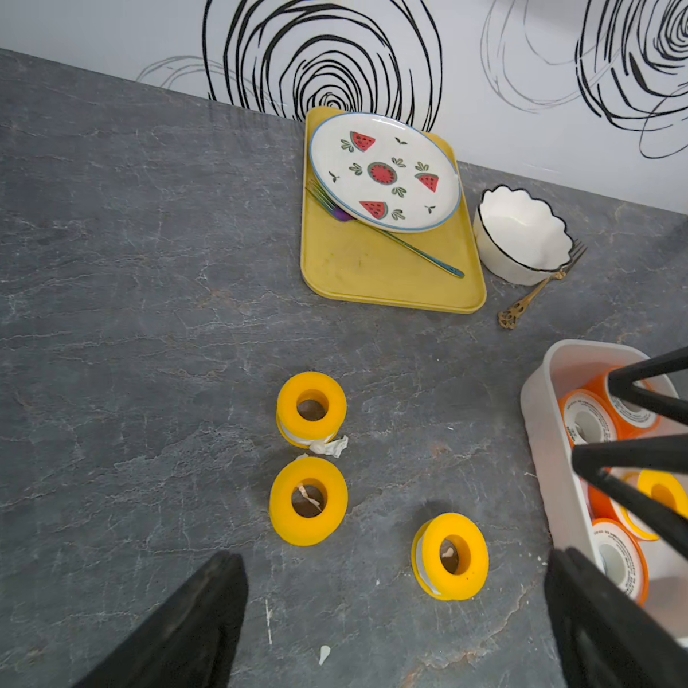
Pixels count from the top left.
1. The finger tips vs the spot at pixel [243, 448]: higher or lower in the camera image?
lower
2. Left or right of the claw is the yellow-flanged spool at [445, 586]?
right
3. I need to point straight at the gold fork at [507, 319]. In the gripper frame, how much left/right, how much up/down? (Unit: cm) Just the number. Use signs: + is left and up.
[-13.8, -9.5]
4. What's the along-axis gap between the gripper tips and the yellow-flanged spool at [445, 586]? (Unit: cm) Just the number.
12.0
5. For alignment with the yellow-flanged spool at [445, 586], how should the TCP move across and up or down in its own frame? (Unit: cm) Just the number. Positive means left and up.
[-3.9, -19.3]
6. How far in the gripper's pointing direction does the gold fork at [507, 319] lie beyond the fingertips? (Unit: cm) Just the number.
37.2
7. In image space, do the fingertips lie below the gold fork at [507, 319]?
yes
